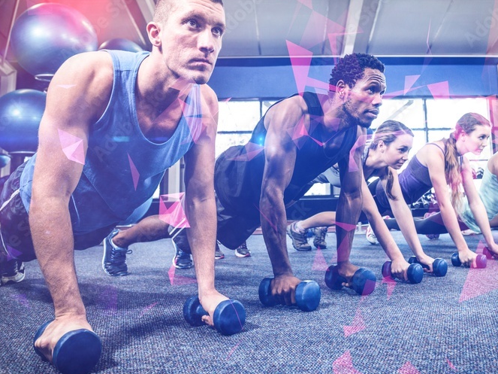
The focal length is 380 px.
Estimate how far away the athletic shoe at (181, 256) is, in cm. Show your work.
Edge pixels: (176, 243), (176, 269)
Real size parallel to the image plane ≈ 13.1 cm
Apparent size = 269 − 243 = 26 px
Depth = focal length × real size / apparent size = 380 × 13.1 / 26 = 191.5 cm
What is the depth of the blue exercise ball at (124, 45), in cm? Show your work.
Edge pixels: (98, 46), (144, 50)
Real size parallel to the image plane ≈ 27.3 cm
Apparent size = √((144 − 98)² + (50 − 46)²) = 46 px
Depth = focal length × real size / apparent size = 380 × 27.3 / 46 = 225.5 cm
